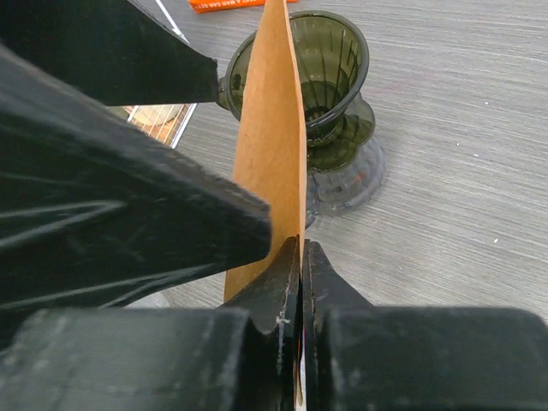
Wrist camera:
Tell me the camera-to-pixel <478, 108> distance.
37.9 centimeters
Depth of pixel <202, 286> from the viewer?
41.7 centimeters
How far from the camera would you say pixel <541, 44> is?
37.8 centimeters
